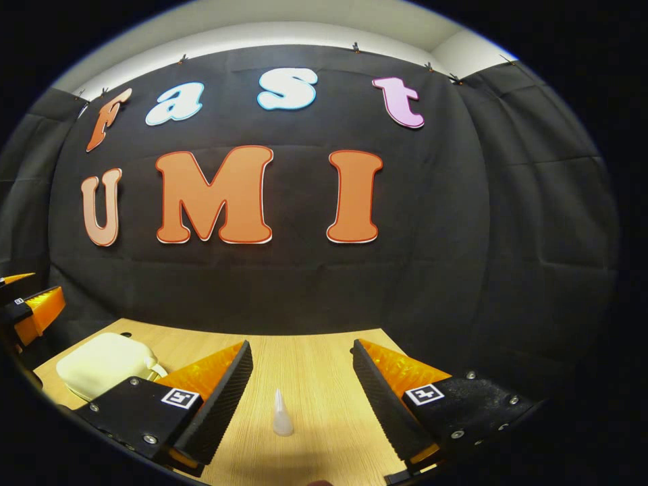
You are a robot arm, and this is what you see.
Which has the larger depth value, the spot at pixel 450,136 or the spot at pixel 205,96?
the spot at pixel 450,136
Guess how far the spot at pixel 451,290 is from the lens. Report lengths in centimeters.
about 65.7 centimeters
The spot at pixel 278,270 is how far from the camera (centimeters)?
about 60.7 centimeters
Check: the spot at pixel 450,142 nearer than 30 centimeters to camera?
no
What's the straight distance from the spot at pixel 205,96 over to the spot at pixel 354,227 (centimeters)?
about 67.5 centimeters
